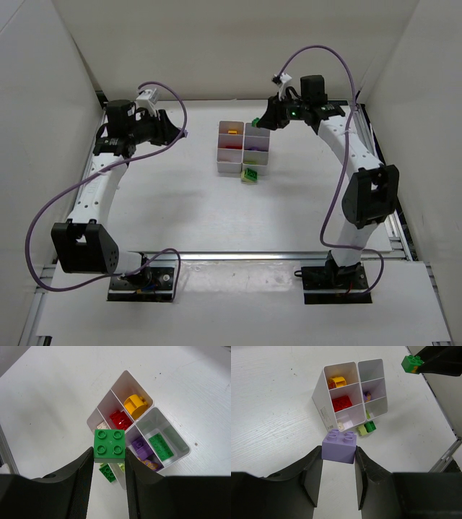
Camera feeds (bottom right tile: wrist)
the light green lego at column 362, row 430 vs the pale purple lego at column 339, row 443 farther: light green lego
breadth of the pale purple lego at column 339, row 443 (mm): 31
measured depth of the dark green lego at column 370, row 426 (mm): 433
